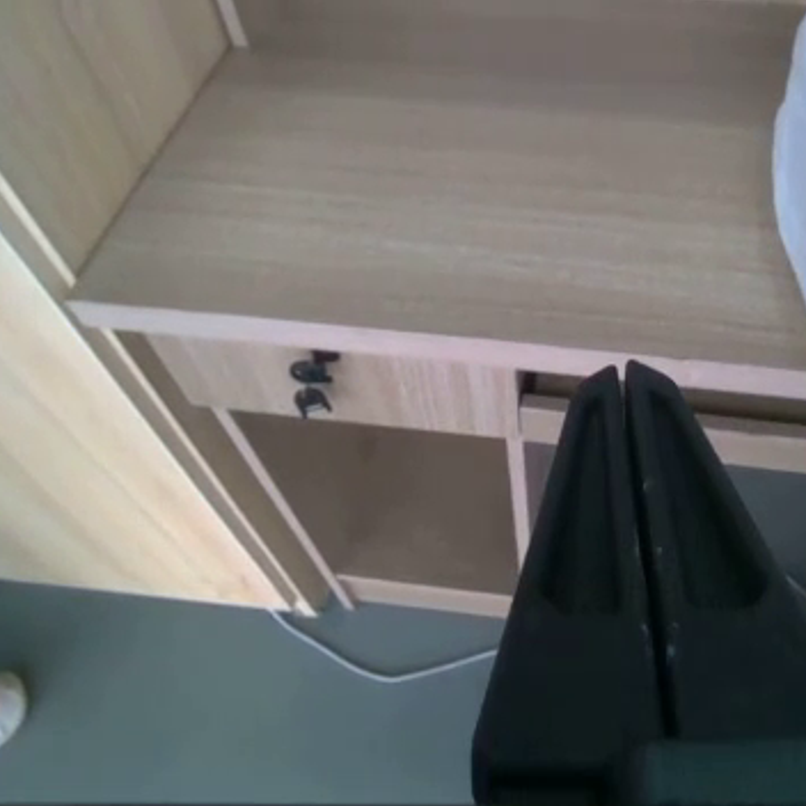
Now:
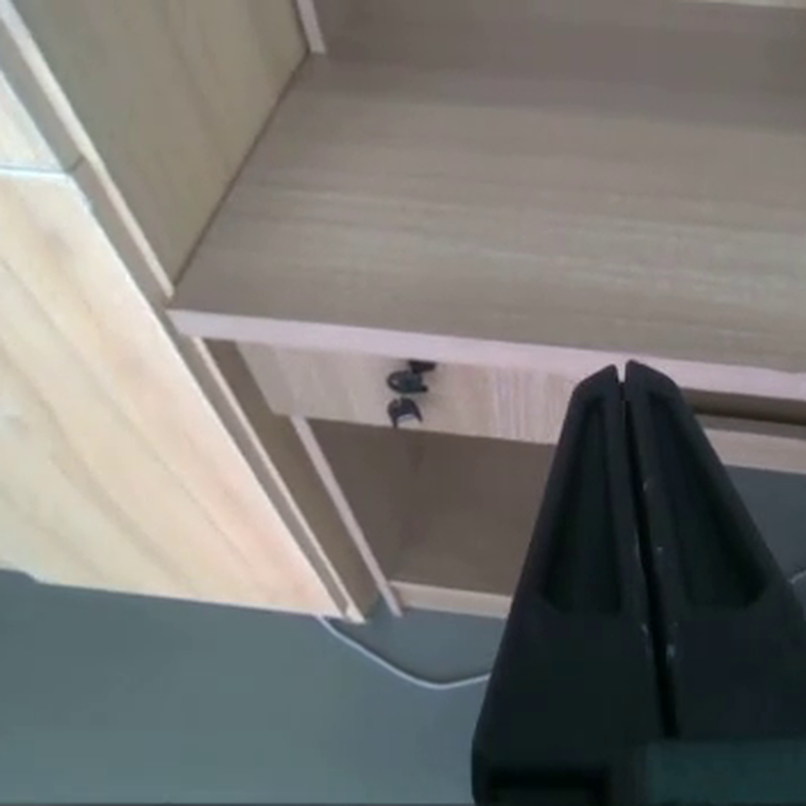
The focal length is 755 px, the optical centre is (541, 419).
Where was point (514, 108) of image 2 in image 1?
[430, 101]
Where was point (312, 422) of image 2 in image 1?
[235, 414]
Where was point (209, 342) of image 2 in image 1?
[118, 334]
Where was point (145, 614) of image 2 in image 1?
[98, 610]
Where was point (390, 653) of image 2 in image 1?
[343, 648]
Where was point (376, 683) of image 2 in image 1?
[327, 677]
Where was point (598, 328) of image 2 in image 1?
[495, 318]
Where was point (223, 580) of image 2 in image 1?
[168, 574]
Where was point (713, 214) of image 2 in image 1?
[618, 204]
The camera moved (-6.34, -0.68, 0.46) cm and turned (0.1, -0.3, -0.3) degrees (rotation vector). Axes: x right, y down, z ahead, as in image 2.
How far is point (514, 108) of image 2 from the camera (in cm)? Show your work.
Same point in image 1: (430, 101)
Lens distortion: small
With the camera's turn undone = (430, 101) rotated by (-0.1, 0.3, 0.3) degrees = (436, 102)
Disparity in x = 436 - 514 = -78 px
Pixels from centre = 436 - 541 = -105 px
Depth = (focal length × move right - pixels from centre × move ahead) / disparity = (755 × (-6.34) - (-105) × 0.46) / (-78) = (-4786.7 - (-48.3)) / (-78) = -4738.4 / (-78) = 60.7 cm
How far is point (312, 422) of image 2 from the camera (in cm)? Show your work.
Same point in image 1: (235, 414)
Lens distortion: small
With the camera's turn undone = (235, 414) rotated by (-0.1, 0.3, 0.3) degrees = (240, 414)
Disparity in x = 240 - 312 = -72 px
Pixels from centre = 240 - 541 = -301 px
Depth = (focal length × move right - pixels from centre × move ahead) / disparity = (755 × (-6.34) - (-301) × 0.46) / (-72) = (-4786.7 - (-138.46)) / (-72) = -4648.24 / (-72) = 64.6 cm
